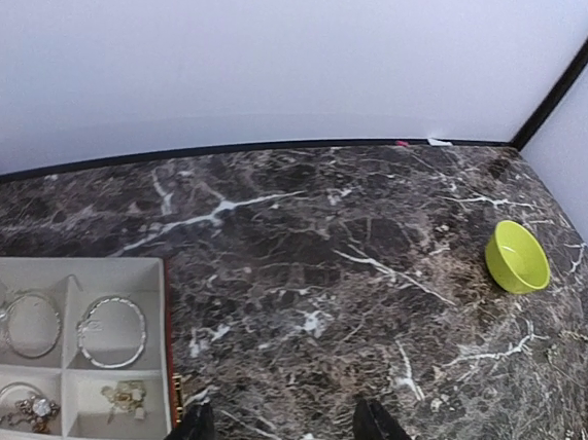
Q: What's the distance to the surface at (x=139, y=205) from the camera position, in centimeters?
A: Its depth is about 36.3 centimetres.
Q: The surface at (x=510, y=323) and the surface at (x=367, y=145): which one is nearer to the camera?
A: The nearer one is the surface at (x=510, y=323).
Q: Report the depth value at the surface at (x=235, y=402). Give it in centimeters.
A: About 27.0 centimetres.
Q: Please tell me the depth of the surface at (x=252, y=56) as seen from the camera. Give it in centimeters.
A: Around 38.1 centimetres.
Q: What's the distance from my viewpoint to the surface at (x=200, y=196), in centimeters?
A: Roughly 39.3 centimetres from the viewpoint.
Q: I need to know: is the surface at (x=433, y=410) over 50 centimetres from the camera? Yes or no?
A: no
